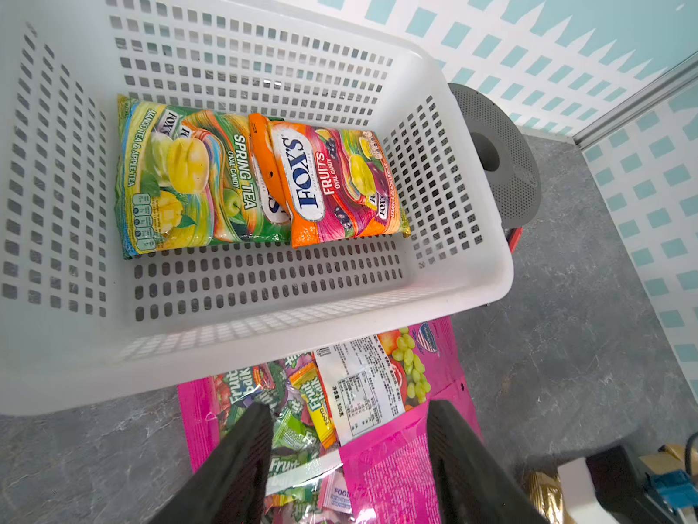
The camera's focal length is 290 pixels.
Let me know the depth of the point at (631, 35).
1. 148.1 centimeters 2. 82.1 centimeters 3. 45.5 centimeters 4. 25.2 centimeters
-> 3
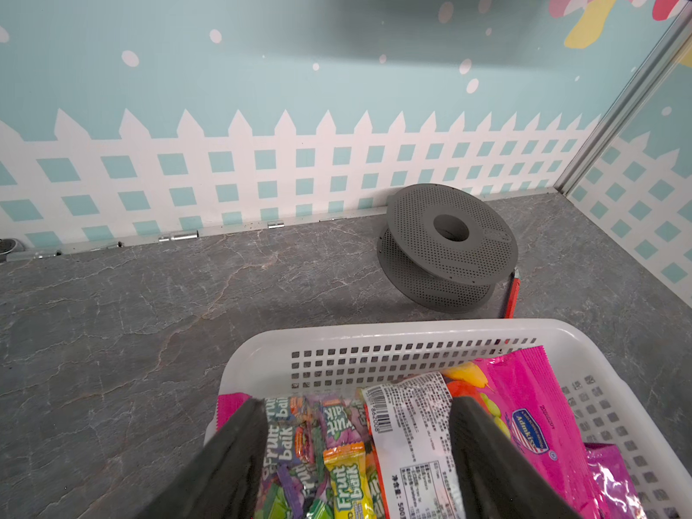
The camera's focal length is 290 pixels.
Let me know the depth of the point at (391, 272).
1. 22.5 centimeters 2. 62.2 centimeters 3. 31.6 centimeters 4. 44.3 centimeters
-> 4
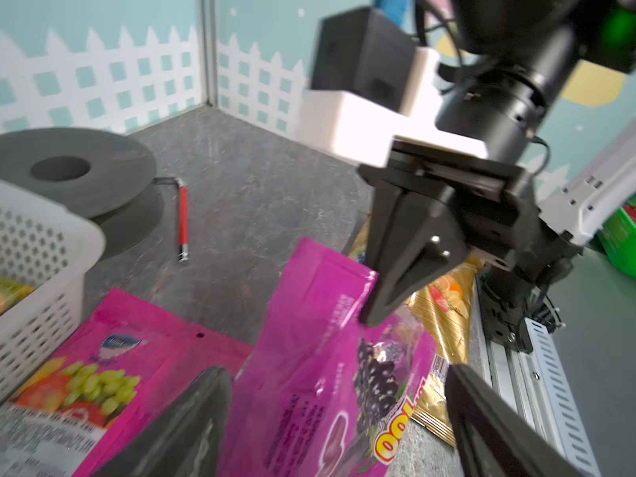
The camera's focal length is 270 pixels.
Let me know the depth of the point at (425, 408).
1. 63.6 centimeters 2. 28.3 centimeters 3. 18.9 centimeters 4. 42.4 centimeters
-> 2
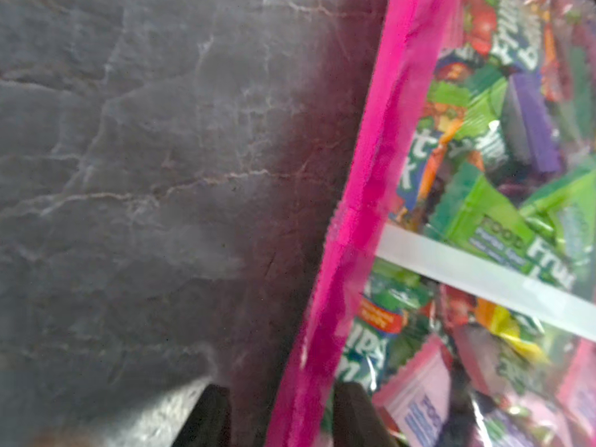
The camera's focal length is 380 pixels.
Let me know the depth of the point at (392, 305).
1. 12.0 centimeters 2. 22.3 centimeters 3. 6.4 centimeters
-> 1
